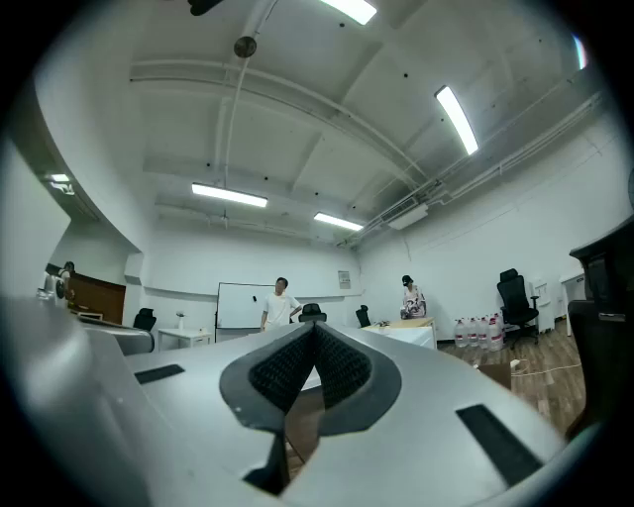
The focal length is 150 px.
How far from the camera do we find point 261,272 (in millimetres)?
3386

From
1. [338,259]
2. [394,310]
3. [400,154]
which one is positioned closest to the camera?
[400,154]

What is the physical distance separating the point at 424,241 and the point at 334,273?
8.532 ft

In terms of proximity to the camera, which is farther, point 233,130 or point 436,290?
point 436,290

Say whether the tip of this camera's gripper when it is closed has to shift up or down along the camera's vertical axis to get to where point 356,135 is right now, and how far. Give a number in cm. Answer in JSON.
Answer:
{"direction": "up", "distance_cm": 192.5}

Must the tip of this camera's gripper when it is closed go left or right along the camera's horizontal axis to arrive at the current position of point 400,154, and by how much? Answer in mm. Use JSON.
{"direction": "right", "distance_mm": 1605}

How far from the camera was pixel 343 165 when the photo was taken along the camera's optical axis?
8.470ft

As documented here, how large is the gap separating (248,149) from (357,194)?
2.436 meters

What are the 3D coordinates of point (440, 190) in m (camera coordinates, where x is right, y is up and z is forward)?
(2.528, 1.238, 2.456)

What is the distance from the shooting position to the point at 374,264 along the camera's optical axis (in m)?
4.439

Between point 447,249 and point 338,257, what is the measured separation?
2.997m

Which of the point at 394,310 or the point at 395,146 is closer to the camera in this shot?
the point at 395,146

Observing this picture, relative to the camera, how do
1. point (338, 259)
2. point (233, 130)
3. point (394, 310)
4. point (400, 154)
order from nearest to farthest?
point (233, 130)
point (400, 154)
point (394, 310)
point (338, 259)

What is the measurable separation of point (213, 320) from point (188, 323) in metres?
0.518

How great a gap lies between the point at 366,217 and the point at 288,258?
2431 mm

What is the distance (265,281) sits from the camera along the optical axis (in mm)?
3375

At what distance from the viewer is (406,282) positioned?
2.734m

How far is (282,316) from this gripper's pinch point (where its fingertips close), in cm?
239.3

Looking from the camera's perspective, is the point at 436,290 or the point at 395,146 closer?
the point at 395,146

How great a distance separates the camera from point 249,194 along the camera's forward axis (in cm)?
218.7

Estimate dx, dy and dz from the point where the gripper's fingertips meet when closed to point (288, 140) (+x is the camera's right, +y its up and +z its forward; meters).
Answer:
(-0.447, 1.805, 1.932)

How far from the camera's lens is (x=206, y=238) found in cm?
299.1

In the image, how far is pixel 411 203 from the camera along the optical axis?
2.790 meters

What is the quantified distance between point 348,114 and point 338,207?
83.44 inches

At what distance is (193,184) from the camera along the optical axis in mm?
1766

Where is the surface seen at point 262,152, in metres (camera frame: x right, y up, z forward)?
(-0.920, 1.641, 2.146)

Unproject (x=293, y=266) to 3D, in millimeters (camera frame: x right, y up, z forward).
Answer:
(-621, -424, 3870)
